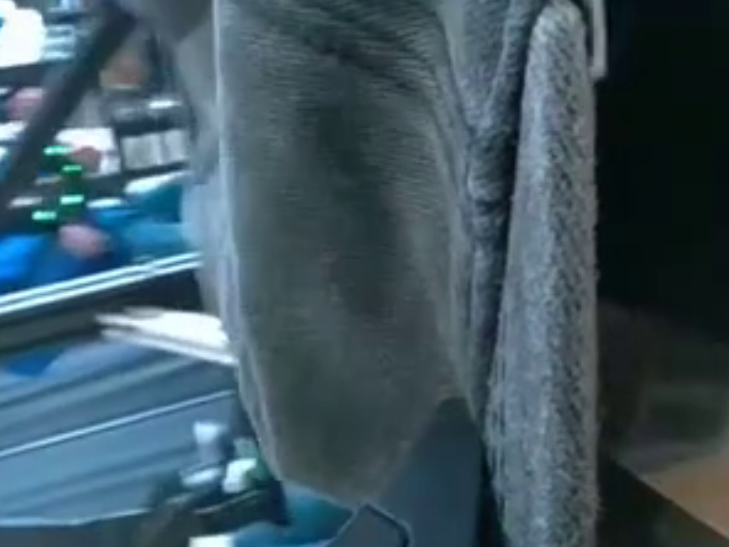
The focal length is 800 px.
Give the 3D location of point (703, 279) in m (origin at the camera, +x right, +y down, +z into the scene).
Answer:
(0.054, 0.001, 0.124)

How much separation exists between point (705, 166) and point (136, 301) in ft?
1.914

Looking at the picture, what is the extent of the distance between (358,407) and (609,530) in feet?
0.325

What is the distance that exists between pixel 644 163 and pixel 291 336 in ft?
0.261

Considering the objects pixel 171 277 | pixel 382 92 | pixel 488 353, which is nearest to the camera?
pixel 488 353

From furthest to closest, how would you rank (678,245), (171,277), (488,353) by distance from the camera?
(171,277), (678,245), (488,353)

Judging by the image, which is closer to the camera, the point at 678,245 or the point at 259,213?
the point at 678,245

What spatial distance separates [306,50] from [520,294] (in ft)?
0.288

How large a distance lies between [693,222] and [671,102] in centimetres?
1.9

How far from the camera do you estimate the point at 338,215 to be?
0.517ft

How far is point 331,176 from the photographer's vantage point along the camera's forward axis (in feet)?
0.512

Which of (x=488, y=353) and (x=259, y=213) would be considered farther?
(x=259, y=213)

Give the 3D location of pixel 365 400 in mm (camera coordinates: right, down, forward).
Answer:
(1, 26, 163)

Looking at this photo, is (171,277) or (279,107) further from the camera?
(171,277)

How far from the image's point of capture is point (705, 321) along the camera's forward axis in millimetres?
126

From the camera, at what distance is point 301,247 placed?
0.534 ft

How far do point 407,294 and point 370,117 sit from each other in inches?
1.32

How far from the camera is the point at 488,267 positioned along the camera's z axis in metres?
0.084

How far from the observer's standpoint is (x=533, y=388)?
7.5 centimetres

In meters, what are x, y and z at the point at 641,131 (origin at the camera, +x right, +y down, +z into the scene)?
(0.043, -0.022, 0.122)

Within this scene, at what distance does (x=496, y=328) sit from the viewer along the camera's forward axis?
0.280ft

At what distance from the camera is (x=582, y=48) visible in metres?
0.074

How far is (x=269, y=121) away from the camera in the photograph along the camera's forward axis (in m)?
0.158
